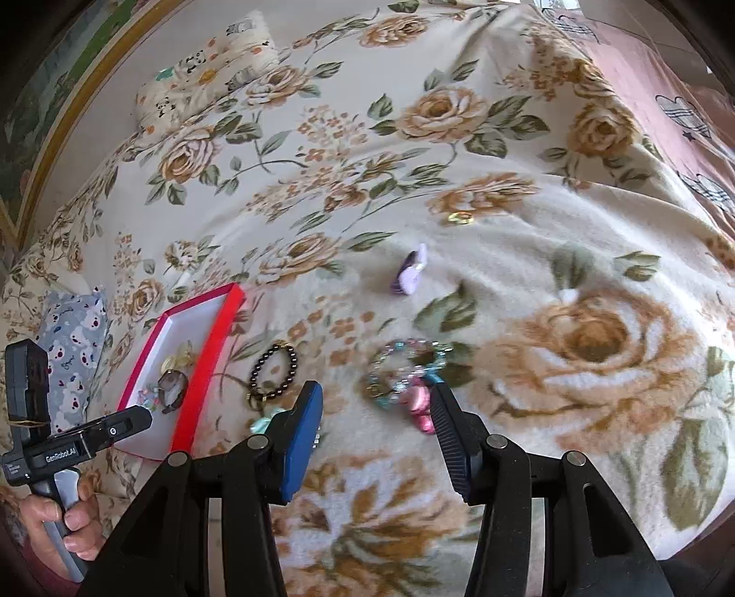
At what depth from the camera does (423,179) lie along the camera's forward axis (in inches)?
16.20

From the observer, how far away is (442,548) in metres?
0.110

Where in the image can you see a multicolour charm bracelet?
[404,372]

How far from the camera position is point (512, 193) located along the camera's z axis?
30.2 cm

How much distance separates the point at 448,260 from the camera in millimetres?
261

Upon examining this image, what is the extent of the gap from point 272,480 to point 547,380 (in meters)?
0.162

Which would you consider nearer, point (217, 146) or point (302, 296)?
point (302, 296)

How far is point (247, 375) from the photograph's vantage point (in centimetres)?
27.7

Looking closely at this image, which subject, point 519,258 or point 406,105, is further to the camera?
point 406,105

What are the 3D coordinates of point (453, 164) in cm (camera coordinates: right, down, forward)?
(13.4, -25.2, 41.0)

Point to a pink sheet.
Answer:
(666, 92)

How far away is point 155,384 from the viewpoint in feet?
1.090

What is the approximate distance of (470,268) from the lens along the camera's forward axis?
0.796ft

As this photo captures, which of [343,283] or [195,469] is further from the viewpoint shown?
[343,283]

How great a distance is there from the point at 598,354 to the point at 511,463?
137mm

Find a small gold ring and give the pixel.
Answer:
(460,218)

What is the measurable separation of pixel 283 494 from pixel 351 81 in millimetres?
652

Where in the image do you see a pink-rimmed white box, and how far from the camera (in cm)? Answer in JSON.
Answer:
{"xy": [205, 349], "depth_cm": 30.2}

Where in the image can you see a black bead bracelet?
(272, 368)

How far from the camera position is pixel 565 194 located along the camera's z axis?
0.889 ft

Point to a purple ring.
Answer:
(410, 271)

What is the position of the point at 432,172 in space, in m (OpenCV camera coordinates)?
(0.097, -0.233, 0.413)

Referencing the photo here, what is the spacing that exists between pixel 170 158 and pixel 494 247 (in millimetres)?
693
